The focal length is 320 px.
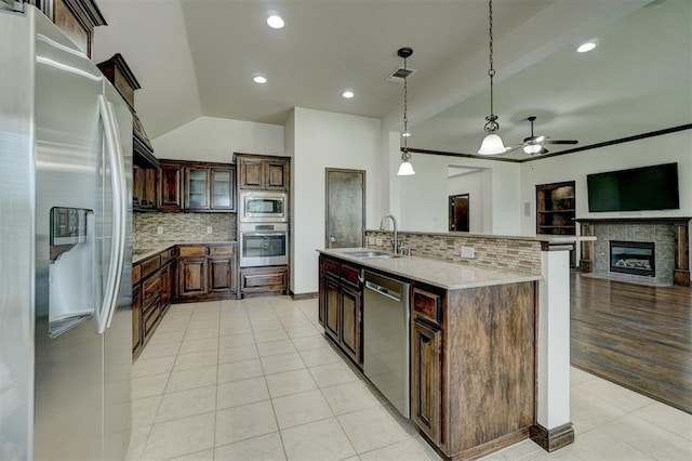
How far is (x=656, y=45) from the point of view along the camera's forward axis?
10.7 feet

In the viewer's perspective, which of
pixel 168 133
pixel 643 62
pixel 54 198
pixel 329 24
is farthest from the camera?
pixel 168 133

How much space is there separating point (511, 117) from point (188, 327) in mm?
5868

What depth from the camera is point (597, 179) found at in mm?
7090

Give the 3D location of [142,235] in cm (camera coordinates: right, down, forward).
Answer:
(-322, 8, 504)

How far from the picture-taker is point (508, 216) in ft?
28.3

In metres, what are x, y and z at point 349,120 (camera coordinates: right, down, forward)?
(0.06, -1.85, 5.38)

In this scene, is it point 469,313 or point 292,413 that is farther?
point 292,413

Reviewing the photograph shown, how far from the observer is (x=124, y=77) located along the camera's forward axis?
309 cm

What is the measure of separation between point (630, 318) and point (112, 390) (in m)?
5.13

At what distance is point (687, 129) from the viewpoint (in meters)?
5.78

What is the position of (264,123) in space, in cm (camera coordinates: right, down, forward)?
(-149, -194, 582)

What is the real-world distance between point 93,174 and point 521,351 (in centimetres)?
213

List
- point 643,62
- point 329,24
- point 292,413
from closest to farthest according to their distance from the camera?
1. point 292,413
2. point 329,24
3. point 643,62

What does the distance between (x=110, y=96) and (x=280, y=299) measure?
4084 millimetres

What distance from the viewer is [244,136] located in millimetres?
5727

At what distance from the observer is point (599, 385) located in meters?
2.37

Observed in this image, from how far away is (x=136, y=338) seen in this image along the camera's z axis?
9.20 ft

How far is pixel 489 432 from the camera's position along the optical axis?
1685 millimetres

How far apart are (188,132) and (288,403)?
4841 mm

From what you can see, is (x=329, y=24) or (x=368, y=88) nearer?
(x=329, y=24)

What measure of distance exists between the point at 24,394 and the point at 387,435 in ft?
5.46

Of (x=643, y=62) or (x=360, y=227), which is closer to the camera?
(x=643, y=62)
